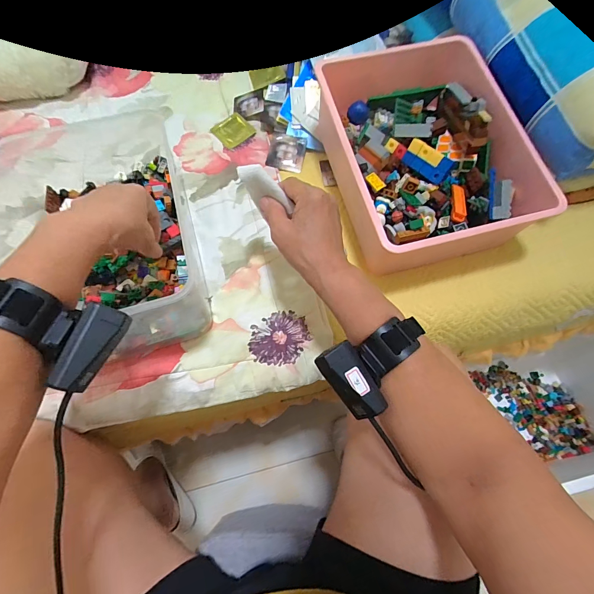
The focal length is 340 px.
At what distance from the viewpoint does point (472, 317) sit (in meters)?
0.466

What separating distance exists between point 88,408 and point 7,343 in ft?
0.713

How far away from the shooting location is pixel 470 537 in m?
0.256

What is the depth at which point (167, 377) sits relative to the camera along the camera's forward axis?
1.380ft

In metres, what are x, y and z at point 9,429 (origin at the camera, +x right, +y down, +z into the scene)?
(-0.192, 0.088, 0.225)

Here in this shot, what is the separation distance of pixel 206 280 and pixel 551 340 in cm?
57.0

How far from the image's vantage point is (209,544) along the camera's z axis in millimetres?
512

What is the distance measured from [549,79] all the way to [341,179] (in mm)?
280

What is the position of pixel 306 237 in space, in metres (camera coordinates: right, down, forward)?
(0.009, -0.058, 0.331)

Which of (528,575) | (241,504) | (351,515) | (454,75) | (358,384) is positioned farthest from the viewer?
(241,504)

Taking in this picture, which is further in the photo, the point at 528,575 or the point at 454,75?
the point at 454,75

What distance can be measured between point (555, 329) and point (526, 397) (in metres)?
0.378

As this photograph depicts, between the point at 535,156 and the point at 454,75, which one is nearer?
the point at 535,156

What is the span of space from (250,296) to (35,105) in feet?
1.870

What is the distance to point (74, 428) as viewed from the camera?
40.6 centimetres

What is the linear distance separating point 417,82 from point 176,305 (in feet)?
1.710

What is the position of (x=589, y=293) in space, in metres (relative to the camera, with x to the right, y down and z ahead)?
(0.425, -0.005, 0.491)

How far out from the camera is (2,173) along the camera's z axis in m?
0.533

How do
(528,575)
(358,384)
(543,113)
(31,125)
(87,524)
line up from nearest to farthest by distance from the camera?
(528,575) → (358,384) → (87,524) → (543,113) → (31,125)

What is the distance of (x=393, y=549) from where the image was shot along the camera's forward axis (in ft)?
1.173

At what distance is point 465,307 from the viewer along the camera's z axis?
1.523 feet

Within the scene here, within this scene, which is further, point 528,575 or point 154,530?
point 154,530

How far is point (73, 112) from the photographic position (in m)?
0.620
